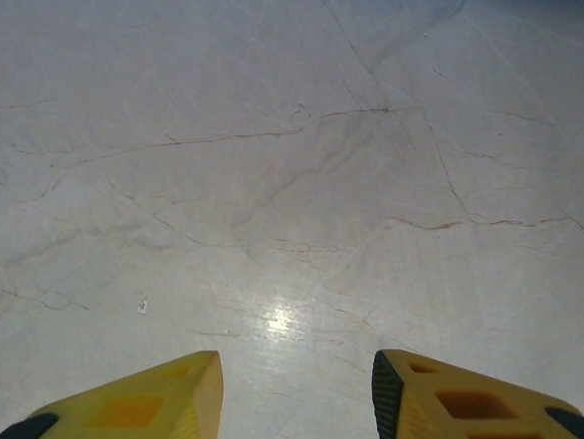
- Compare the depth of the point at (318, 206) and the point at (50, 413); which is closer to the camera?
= point at (50, 413)
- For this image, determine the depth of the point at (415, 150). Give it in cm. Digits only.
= 15.9
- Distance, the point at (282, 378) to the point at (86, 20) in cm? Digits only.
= 19.9
